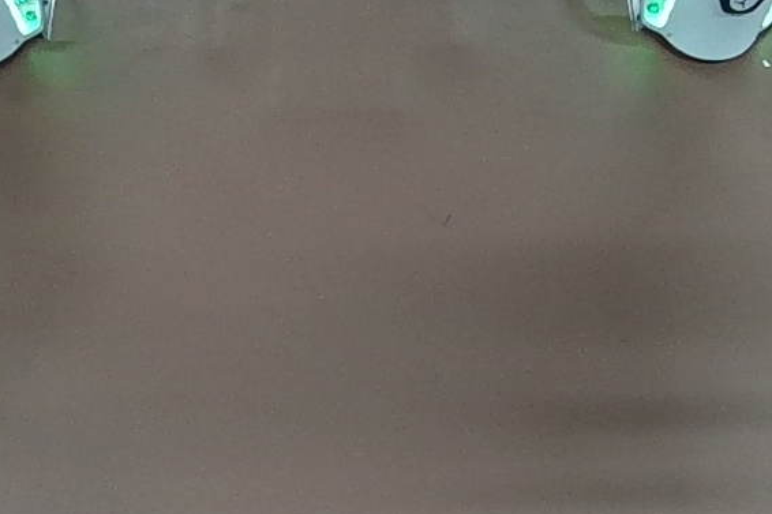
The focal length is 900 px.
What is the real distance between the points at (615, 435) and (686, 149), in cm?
42.6
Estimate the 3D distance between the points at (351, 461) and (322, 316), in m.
0.192
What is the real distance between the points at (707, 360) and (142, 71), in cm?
86.5
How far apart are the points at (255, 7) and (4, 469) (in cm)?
73.5
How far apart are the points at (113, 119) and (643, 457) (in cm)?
83.9
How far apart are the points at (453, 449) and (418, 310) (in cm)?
18.6
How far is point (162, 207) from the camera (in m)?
1.211
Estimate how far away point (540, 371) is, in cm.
111.6
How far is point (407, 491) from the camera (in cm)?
106.7
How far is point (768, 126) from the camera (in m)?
1.243
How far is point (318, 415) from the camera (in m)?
1.103
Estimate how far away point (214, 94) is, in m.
1.274
